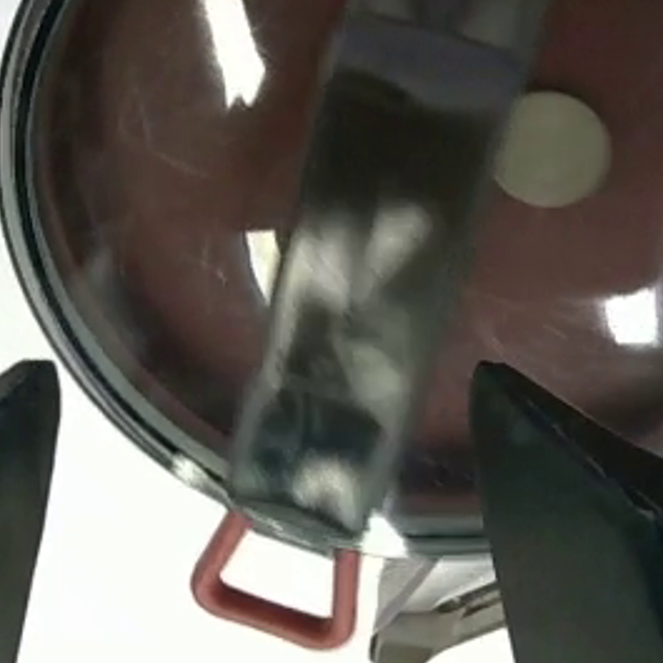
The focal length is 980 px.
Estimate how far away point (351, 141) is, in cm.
13.4
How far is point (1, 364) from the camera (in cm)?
34.7
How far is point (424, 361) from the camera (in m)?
0.144
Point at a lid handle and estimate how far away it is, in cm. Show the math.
Location: (439, 36)
Edge pixels: (303, 181), (470, 236)
Apparent size = √((470 - 303)² + (236 - 181)²) = 176 px
Physical size ≈ 2.4 cm
Depth = focal length · physical size / apparent size = 980 · 2.4 / 176 = 13.4 cm
